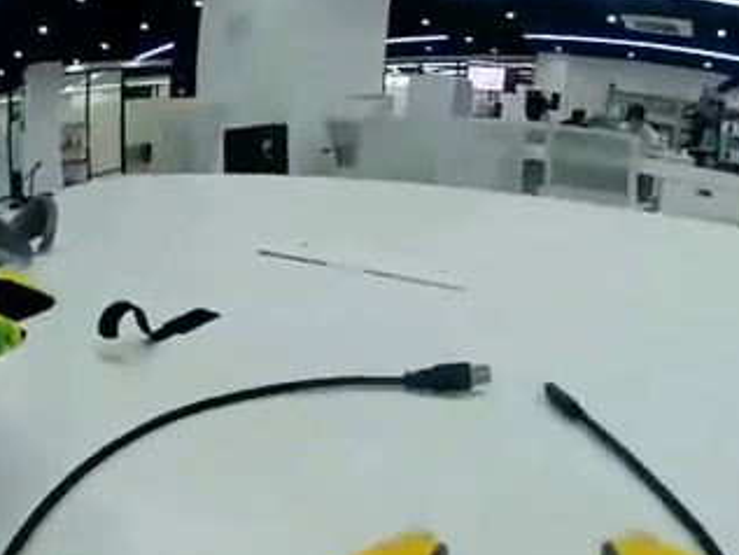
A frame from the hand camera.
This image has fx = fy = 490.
Give an estimate of the distance between pixel <681, 362> and pixel <728, 8>. (Unit: m) 6.382 m
depth check: pixel <238, 183> vs pixel <271, 448>, which is farther pixel <238, 183>
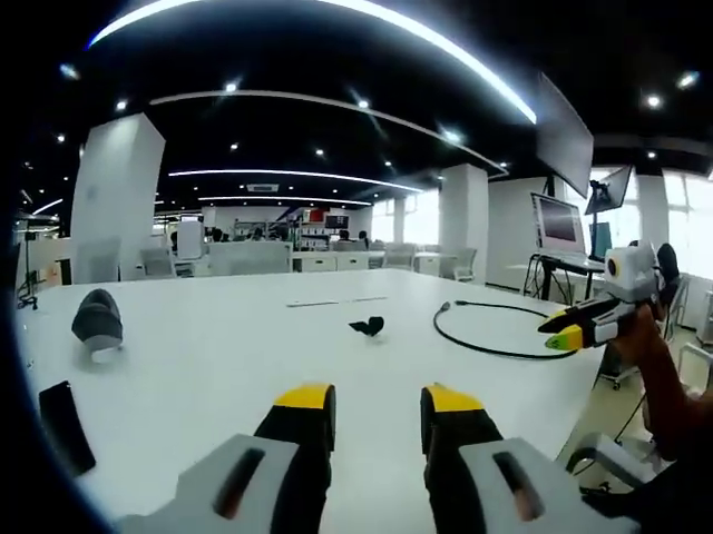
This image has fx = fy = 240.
Give an estimate of the distance between pixel <371, 451> and pixel <207, 352>. (Unit: m) 0.298 m
depth check: pixel <207, 352> vs pixel <371, 451>, which is farther pixel <207, 352>
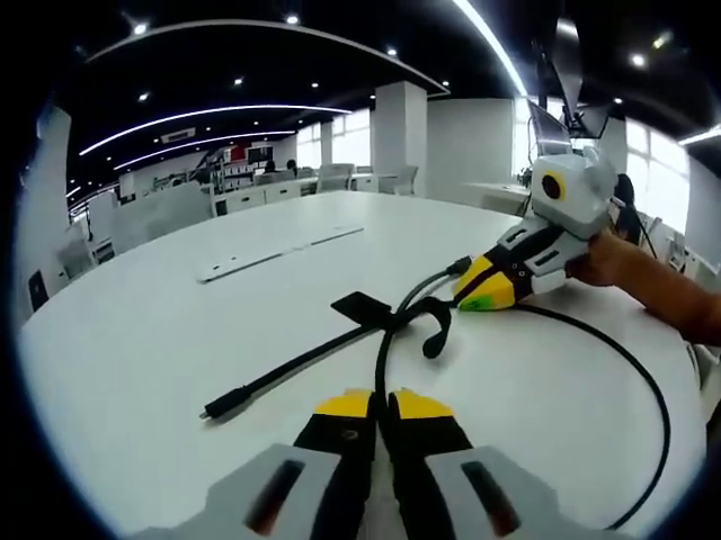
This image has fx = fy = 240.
Give an estimate of the distance between pixel <474, 117> and pixel <339, 115>. (Unit: m) 3.940 m
depth check: pixel <395, 243> vs pixel <474, 117>, which is farther pixel <474, 117>
